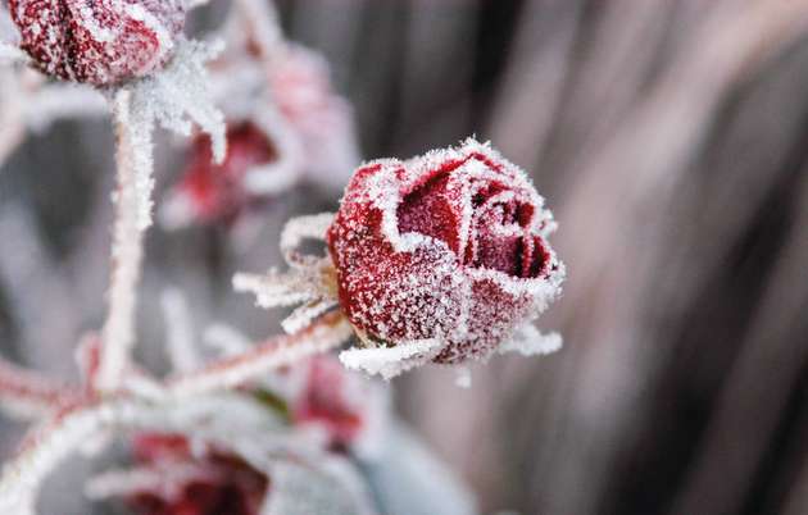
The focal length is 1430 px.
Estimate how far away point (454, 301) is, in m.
0.146
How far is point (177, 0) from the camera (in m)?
0.157
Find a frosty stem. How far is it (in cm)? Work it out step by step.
Location: (123, 246)
Edge pixels: (116, 387), (128, 92)
Apparent size = sqrt((128 - 116)^2 + (387 - 92)^2) = 295 px
Physical size: about 3.5 cm
Depth = focal length * physical size / apparent size = 1430 * 3.5 / 295 = 17.0 cm
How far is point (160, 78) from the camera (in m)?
0.159
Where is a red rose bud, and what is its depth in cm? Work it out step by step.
Location: (443, 253)
Edge pixels: (330, 245), (555, 258)
Apparent size = sqrt((555 - 330)^2 + (258 - 245)^2) = 225 px
Physical size: about 2.3 cm
Depth = focal length * physical size / apparent size = 1430 * 2.3 / 225 = 14.6 cm
